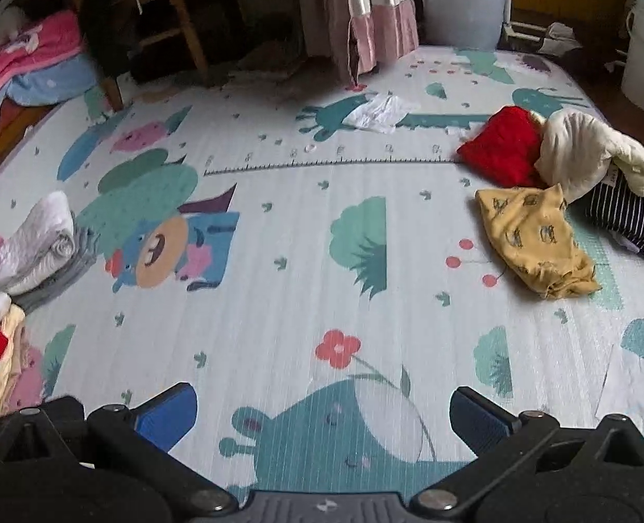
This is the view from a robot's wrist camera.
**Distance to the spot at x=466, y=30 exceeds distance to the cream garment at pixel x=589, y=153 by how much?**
0.55 m behind.

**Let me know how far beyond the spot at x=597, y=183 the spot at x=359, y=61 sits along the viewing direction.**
My estimate is 0.20 m.

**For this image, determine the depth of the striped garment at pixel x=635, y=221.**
Maybe 0.54 m.

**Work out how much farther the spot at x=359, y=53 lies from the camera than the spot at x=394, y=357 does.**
Something like 0.25 m.

